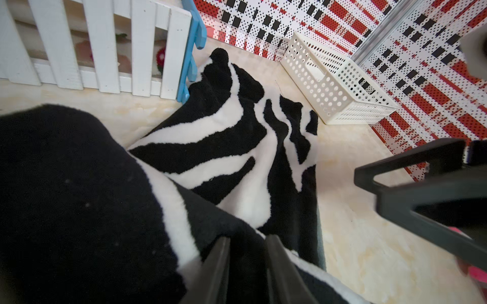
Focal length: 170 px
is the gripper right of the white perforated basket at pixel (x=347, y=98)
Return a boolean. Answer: false
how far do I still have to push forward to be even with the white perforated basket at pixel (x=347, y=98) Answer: Roughly 30.4 cm ahead of the tips.
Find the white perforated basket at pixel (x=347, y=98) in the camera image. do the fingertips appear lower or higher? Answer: In the camera image, the fingertips appear lower than the white perforated basket at pixel (x=347, y=98).
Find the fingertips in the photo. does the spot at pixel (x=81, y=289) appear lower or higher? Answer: In the photo, the spot at pixel (x=81, y=289) appears lower than the fingertips.
